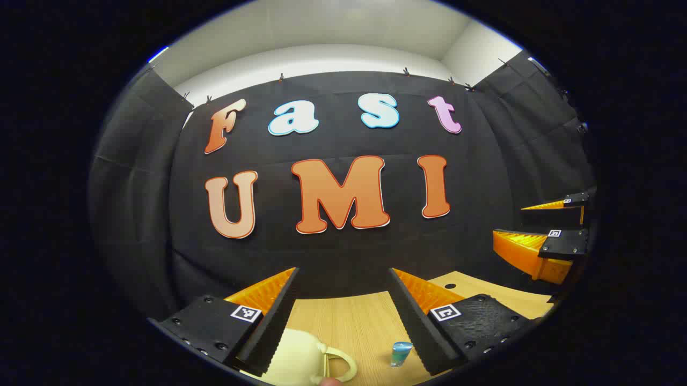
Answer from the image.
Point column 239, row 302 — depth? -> 7.0 cm.
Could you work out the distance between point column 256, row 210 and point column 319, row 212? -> 28.3 cm.
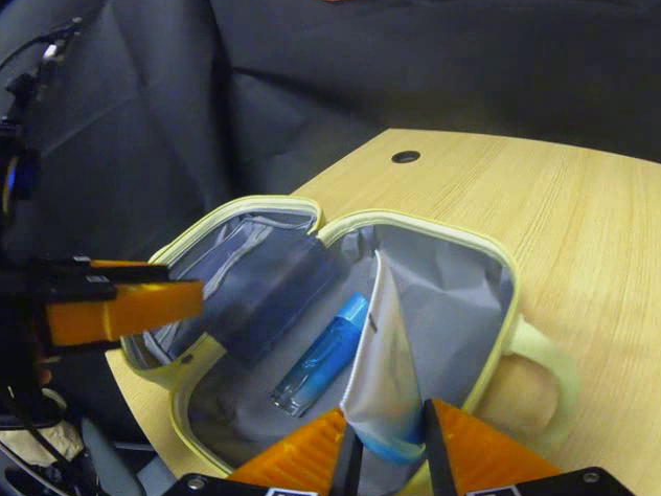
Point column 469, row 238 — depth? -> 28.0 cm.
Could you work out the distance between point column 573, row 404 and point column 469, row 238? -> 18.8 cm.
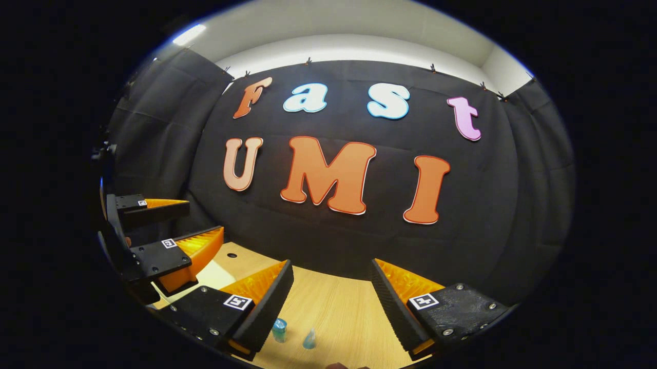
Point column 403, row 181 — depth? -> 61.1 cm.
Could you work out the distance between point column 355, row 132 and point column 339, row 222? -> 42.9 cm.
